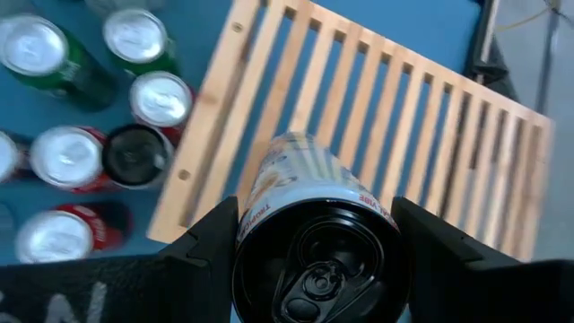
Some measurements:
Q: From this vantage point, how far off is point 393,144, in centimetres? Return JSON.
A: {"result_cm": 29.5}
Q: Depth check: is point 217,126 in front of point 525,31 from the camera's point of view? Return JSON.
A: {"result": true}
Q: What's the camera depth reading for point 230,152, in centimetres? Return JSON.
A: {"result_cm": 25.0}
